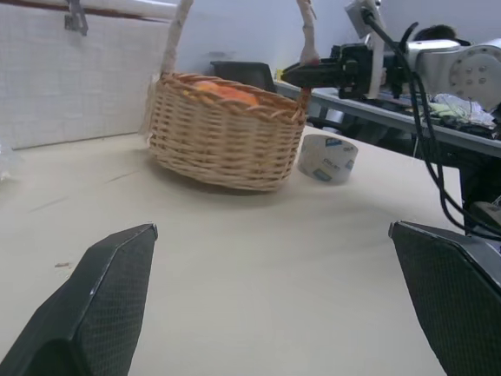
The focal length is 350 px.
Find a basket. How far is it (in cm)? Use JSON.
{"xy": [222, 139], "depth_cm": 38.1}
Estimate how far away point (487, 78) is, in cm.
35.0
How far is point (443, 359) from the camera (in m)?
0.075
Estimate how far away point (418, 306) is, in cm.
8.6
